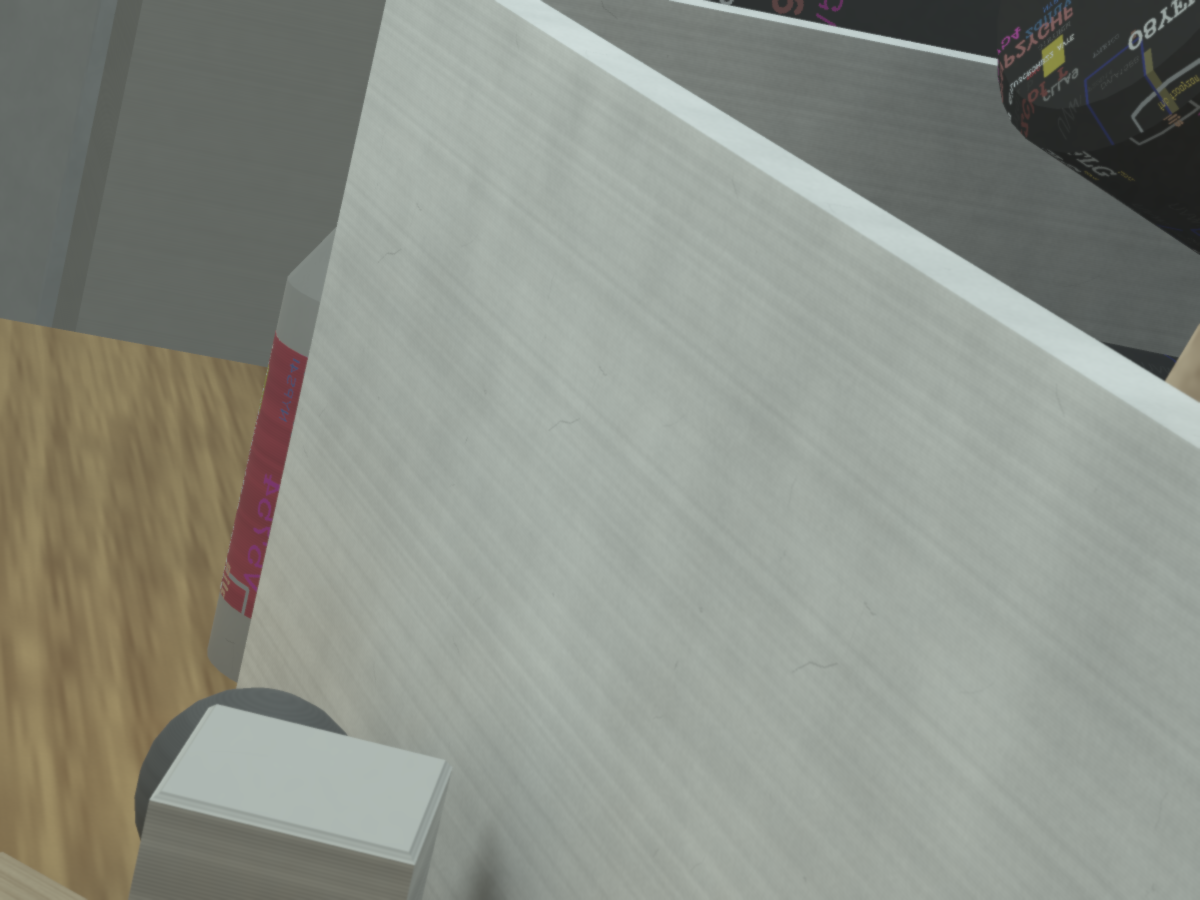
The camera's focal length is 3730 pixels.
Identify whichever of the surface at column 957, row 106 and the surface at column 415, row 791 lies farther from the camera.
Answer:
The surface at column 957, row 106
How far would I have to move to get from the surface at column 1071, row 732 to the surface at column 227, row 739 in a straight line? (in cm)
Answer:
Approximately 20.4 centimeters
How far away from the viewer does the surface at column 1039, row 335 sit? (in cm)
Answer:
Approximately 46.7 centimeters
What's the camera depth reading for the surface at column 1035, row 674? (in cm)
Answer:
Approximately 44.7 centimeters
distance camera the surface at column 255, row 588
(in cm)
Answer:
Approximately 81.7 centimeters
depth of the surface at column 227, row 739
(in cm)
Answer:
Approximately 60.4 centimeters
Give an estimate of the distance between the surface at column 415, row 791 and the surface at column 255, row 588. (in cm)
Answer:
Approximately 22.3 centimeters
